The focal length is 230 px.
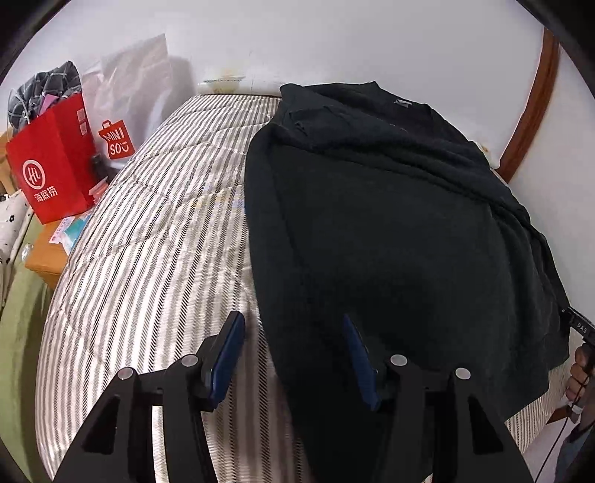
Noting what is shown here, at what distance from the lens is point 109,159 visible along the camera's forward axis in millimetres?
355

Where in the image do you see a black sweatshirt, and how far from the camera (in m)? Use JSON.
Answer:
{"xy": [391, 223], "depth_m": 0.192}

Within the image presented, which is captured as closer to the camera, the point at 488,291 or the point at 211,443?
the point at 211,443

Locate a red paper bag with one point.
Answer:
(52,160)

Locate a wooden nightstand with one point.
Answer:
(48, 256)

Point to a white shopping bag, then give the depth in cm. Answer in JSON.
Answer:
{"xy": [123, 112], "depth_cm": 28.2}

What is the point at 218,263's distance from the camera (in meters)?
0.148

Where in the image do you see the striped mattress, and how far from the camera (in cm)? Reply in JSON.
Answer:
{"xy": [149, 242], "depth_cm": 14.8}

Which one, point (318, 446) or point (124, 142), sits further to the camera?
point (124, 142)

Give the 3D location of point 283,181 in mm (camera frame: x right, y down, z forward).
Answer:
(-10, -69, 201)

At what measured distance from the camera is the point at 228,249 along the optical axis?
15.6cm

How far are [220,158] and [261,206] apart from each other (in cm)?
10.7

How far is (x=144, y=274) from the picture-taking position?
133 millimetres

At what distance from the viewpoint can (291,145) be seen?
237 mm

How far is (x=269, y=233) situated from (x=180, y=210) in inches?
3.33

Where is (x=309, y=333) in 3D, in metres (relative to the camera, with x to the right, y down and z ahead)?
(0.008, 0.041, 0.120)

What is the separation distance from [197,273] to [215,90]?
1.417 feet

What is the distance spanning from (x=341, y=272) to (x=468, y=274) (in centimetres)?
13.4

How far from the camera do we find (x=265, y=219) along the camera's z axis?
0.160 m

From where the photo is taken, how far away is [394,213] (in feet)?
0.660

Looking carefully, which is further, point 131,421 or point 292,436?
point 292,436

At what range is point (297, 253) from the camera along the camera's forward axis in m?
0.156
